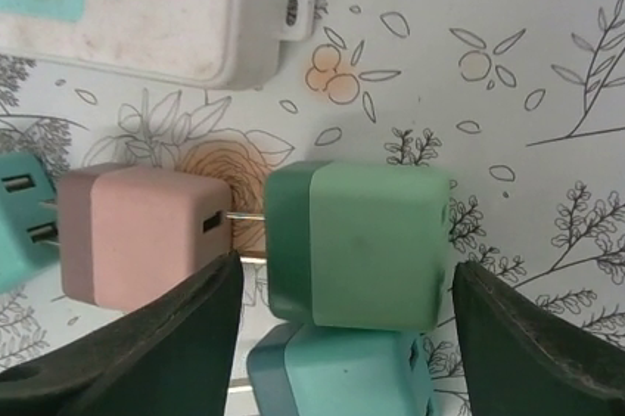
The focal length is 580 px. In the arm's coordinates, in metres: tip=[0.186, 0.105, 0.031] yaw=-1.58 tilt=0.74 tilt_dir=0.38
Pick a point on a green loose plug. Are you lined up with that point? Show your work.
Green loose plug: pixel (358, 244)
Where the gripper would land if lowered vertically: (346, 271)
Gap right in the picture ≈ 0.004 m
Gap up in the picture ≈ 0.009 m
Picture right, in the arm's axes = (cos(yaw), sin(yaw)) = (cos(-1.58), sin(-1.58)) = (-0.009, -1.000)
Picture up, in the arm's axes = (-sin(yaw), cos(yaw)) = (1.000, -0.009)
Move = gap right * picture right + gap up * picture up = 0.004 * (-0.009, -1.000) + 0.009 * (1.000, -0.009) = (0.009, -0.004) m
Target = tip + move = (0.186, 0.105) + (0.009, -0.004) = (0.195, 0.101) m
Length of the move = sqrt(0.009^2 + (-0.004)^2) = 0.010 m
Lined up (within 0.02 m)? 0.010 < 0.02, so yes
